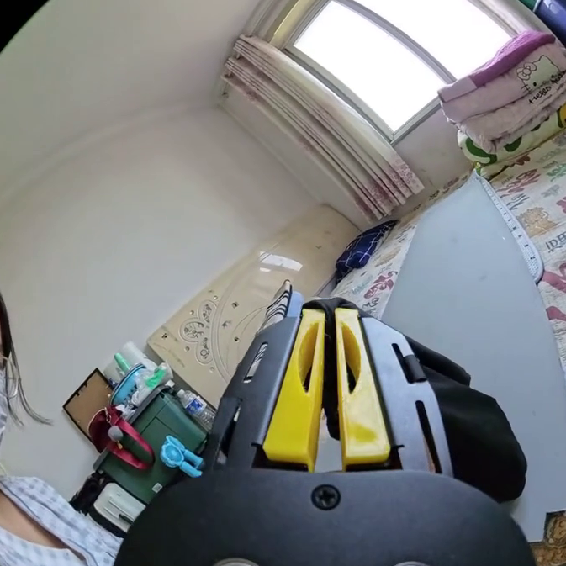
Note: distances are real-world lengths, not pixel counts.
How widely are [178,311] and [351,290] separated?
3.844 ft

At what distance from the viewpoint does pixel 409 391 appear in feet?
0.209

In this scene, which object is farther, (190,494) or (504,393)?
(504,393)

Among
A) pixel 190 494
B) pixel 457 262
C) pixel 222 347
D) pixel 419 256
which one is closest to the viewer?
pixel 190 494

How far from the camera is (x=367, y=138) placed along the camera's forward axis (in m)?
1.789

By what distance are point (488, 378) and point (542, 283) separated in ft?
0.845

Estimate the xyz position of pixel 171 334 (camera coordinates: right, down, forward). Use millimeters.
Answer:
(-756, 318, 1511)

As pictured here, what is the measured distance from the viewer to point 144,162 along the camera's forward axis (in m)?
1.934

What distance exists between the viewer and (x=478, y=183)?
1.030 m

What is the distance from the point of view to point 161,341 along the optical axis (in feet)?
4.819

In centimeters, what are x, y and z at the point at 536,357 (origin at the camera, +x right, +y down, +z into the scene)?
(39.3, 10.4, 21.6)

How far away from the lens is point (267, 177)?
244.3 centimetres

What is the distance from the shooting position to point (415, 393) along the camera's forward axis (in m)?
0.063

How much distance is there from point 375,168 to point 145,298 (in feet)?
6.962

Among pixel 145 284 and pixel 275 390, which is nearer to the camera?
pixel 275 390

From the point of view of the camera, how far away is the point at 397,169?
178.0 centimetres

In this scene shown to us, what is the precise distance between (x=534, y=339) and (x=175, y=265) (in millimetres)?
1947

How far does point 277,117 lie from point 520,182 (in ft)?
7.537

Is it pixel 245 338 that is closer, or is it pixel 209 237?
pixel 245 338

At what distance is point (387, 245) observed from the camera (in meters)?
1.665

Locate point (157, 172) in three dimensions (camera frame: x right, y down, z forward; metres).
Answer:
(-1.166, -1.008, 1.949)

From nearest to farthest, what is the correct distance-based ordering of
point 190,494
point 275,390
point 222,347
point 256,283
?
point 190,494 < point 275,390 < point 222,347 < point 256,283

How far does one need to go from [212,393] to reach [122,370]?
568 mm
